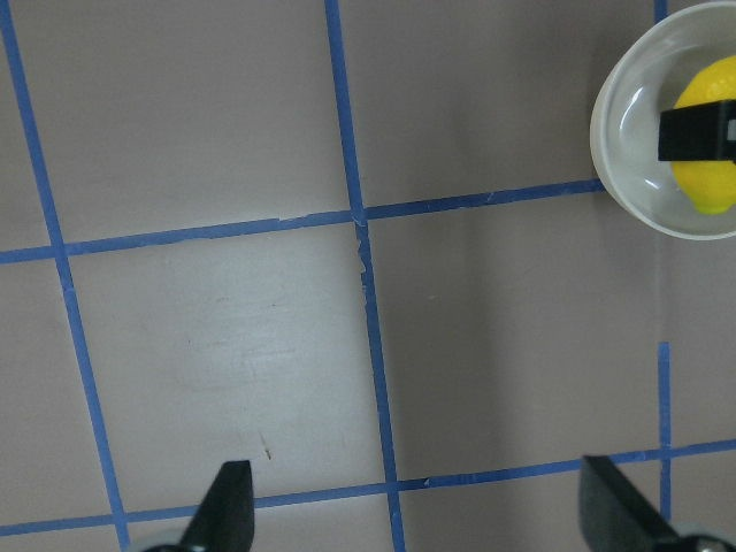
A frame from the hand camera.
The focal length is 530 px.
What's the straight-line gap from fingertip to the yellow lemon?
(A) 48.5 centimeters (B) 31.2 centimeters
(B)
